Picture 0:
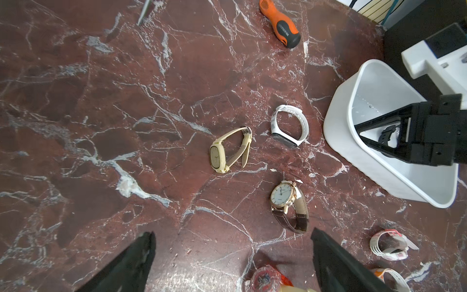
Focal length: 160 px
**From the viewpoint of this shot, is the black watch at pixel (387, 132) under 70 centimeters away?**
yes

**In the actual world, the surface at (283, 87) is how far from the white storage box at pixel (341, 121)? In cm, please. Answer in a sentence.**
A straight line from the surface at (283, 87) to the white storage box at pixel (341, 121) would be 10.7 centimeters long.

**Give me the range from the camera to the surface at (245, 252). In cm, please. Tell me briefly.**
The surface at (245, 252) is at a depth of 22.6 centimeters.

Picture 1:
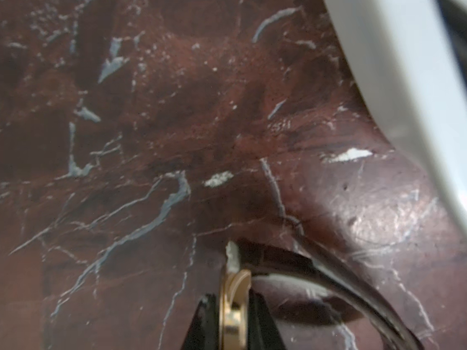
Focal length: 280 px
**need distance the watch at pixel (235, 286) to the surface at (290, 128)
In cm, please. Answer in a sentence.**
The watch at pixel (235, 286) and the surface at (290, 128) are 5.3 centimeters apart.

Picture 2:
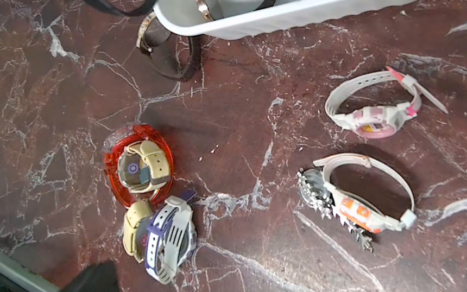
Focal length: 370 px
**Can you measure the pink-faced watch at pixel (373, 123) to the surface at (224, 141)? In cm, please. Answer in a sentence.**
Between the pink-faced watch at pixel (373, 123) and the surface at (224, 141), the distance is 14.2 centimeters.

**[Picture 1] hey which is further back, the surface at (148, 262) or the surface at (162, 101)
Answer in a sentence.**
Of the pair the surface at (148, 262) and the surface at (162, 101), the one farther out is the surface at (148, 262).

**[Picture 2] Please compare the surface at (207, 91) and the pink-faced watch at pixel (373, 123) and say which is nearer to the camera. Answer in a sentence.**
Between the surface at (207, 91) and the pink-faced watch at pixel (373, 123), the one closer to the camera is the pink-faced watch at pixel (373, 123).

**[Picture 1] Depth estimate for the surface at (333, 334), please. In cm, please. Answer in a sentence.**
The picture puts the surface at (333, 334) at a depth of 12.4 centimeters.

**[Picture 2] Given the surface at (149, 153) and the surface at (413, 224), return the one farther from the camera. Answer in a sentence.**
From the camera's viewpoint, the farther of the surface at (149, 153) and the surface at (413, 224) is the surface at (149, 153).

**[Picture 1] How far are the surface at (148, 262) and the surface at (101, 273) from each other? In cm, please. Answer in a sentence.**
The surface at (101, 273) lies at a distance from the surface at (148, 262) of about 2.2 centimeters.

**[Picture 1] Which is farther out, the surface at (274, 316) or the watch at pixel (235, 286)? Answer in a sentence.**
Seen from the camera, of the surface at (274, 316) and the watch at pixel (235, 286) the further one is the surface at (274, 316).

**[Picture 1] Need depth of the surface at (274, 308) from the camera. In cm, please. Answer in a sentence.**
The camera sees the surface at (274, 308) at a depth of 12.3 centimeters.

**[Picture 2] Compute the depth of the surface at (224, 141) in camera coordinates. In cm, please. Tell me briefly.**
The surface at (224, 141) is at a depth of 34.0 centimeters.

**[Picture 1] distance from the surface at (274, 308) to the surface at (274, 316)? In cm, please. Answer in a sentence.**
The straight-line distance between the surface at (274, 308) and the surface at (274, 316) is 0.4 centimeters.

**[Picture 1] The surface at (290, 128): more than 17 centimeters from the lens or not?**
no

